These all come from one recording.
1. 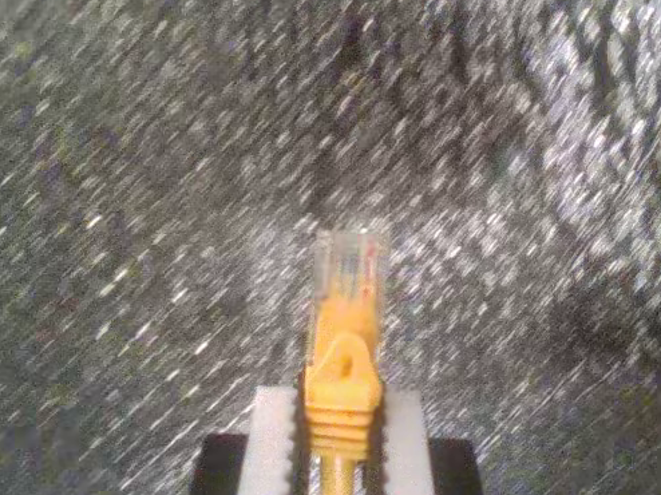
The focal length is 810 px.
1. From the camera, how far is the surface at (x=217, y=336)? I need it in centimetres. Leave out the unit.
27.4
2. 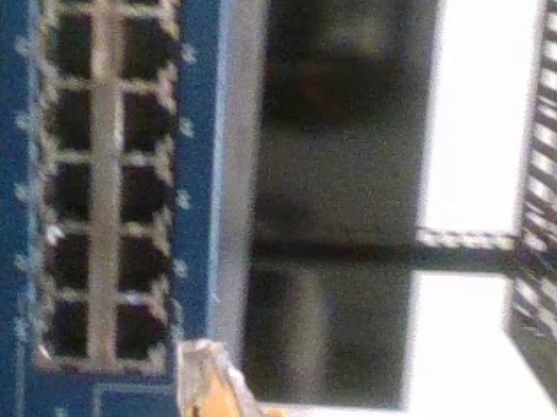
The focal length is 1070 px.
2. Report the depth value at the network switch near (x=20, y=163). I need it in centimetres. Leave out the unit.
20.3
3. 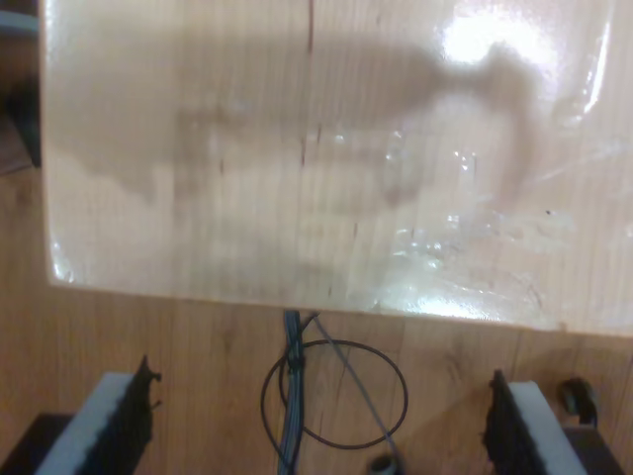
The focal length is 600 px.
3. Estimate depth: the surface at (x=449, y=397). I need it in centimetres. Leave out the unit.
93.7
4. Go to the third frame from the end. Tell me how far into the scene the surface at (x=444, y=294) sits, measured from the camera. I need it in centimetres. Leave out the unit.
27.2
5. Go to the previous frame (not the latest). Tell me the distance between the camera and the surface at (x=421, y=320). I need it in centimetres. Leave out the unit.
299.4
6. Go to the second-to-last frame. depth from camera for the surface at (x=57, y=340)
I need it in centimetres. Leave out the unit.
21.1
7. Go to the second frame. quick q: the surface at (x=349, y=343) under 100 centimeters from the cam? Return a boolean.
false
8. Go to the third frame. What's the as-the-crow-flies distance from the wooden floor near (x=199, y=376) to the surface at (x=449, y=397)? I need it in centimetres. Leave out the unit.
38.6
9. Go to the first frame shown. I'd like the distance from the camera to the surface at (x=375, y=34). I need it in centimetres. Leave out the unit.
24.3
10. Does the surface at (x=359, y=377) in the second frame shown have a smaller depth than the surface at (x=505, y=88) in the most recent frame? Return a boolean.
false
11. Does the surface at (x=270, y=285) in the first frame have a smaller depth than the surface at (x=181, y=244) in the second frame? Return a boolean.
false
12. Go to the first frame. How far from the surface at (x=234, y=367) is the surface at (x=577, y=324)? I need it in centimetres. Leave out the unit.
11.7
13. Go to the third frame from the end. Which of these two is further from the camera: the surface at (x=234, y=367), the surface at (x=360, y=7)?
surface at (x=234, y=367)
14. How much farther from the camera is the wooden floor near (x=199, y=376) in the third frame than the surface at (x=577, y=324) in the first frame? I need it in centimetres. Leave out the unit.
64.6
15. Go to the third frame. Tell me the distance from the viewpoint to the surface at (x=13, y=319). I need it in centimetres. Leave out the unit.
90.2
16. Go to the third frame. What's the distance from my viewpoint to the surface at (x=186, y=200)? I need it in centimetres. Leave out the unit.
20.4
